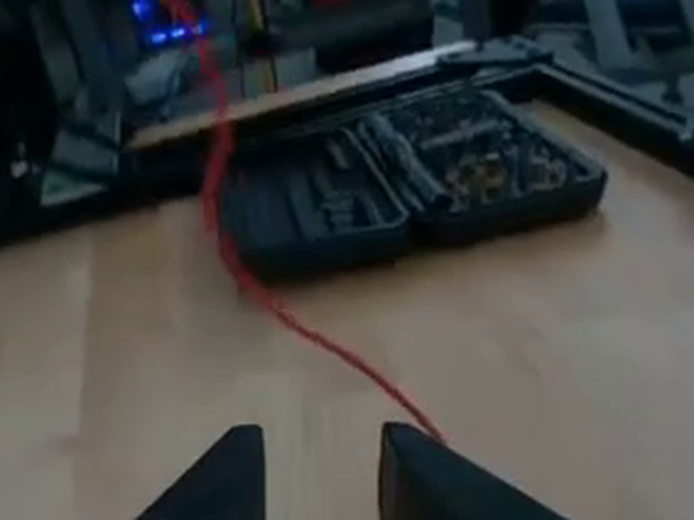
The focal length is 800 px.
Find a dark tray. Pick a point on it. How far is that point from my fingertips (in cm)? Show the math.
Where the fingertips would meet: at (320, 458), depth ≈ 10.9 cm
Dark tray: at (312, 209), depth ≈ 42.3 cm
Ahead = object depth - fingertip depth = 42.3 - 10.9 = 31.4 cm
Right of the fingertips ≈ 2.6 cm
Down from the fingertips ≈ -7.8 cm
Straight-line distance = √(ahead² + right² + down²) = √(31.4² + 2.6² + (-7.8)²) = 32.5 cm
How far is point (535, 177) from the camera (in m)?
0.376
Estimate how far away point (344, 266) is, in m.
0.379
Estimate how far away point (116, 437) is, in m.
0.311
